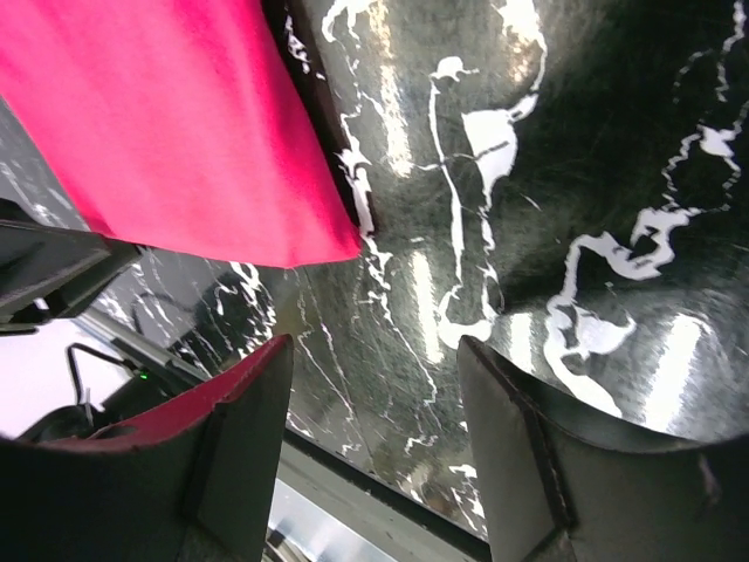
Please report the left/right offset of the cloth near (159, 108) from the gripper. left by 74 mm
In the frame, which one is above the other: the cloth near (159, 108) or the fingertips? the cloth near (159, 108)
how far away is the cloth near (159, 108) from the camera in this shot 158 mm
